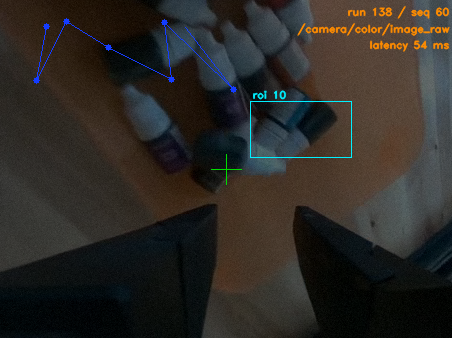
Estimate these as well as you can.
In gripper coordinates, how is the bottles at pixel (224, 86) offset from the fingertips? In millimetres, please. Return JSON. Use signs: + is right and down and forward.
{"right_mm": -14, "down_mm": -38, "forward_mm": 58}

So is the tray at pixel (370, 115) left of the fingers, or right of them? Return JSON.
{"result": "right"}

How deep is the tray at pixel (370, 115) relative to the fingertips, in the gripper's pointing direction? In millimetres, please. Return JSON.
{"result_mm": 132}

